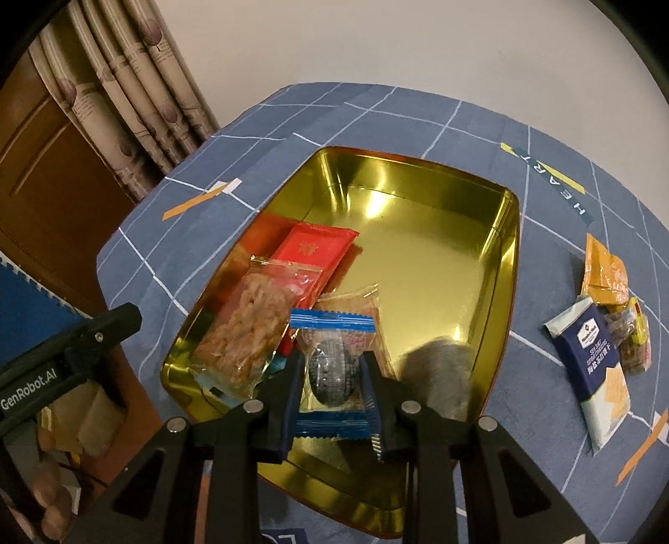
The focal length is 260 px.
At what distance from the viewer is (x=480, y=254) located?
0.183 meters

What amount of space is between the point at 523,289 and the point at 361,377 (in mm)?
157

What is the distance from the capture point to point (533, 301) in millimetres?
155

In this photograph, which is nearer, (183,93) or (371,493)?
(371,493)

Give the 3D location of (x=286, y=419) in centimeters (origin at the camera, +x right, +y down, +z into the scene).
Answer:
(-1.4, 4.1, 7.3)

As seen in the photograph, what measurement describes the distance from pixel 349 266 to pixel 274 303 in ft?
0.232

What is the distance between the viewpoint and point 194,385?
0.522 ft

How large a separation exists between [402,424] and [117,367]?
50.58 inches

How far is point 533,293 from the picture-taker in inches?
6.22

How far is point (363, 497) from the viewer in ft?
0.397

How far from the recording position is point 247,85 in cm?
54.4

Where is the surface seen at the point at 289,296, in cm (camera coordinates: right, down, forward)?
(-2.5, 0.4, 16.3)

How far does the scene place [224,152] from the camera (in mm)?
350

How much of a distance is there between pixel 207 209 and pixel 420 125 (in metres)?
0.295

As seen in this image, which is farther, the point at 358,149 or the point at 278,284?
the point at 358,149

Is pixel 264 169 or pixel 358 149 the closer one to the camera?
pixel 358 149

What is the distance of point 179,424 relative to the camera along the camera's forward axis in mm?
63
